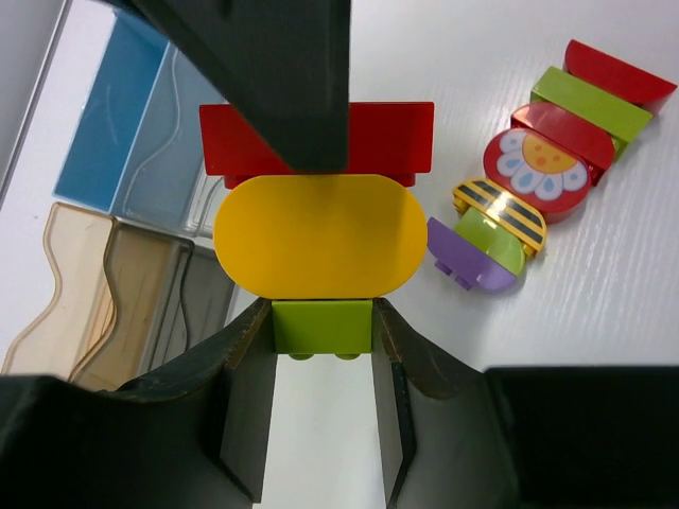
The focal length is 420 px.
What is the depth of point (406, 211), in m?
0.118
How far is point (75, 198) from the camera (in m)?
0.340
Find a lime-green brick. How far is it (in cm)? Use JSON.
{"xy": [310, 328], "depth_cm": 13.2}
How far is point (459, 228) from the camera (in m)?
0.254
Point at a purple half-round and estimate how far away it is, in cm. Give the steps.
Pixel: (460, 260)
Edges: (454, 275), (474, 247)
Apparent span = √((474 − 454)² + (275 − 247)²) = 34 px
Physical span ≈ 2.1 cm
Distance from the camera = focal length × physical span ÷ apparent span = 420 × 2.1 ÷ 34 = 25.9 cm
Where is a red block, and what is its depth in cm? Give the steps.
Pixel: (623, 80)
Edges: (610, 92), (624, 61)
Apparent span = √((624 − 610)² + (92 − 61)²) = 34 px
Physical span ≈ 1.9 cm
Distance from the camera = focal length × physical span ÷ apparent span = 420 × 1.9 ÷ 34 = 23.5 cm
